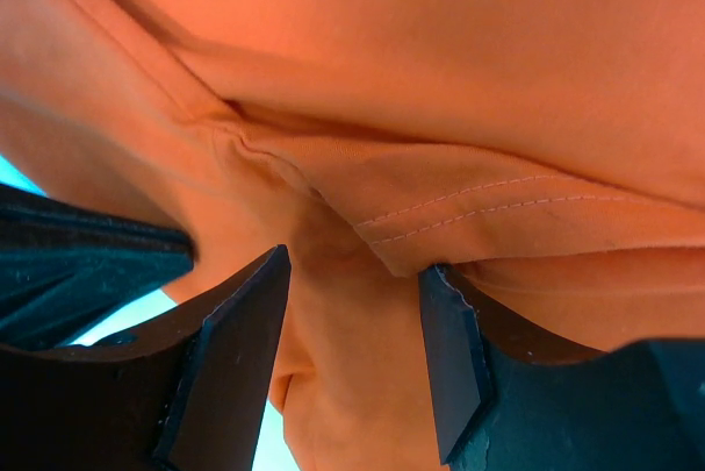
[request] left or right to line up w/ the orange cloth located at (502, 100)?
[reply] right
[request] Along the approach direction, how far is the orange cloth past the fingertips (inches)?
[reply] approximately 0.7 in
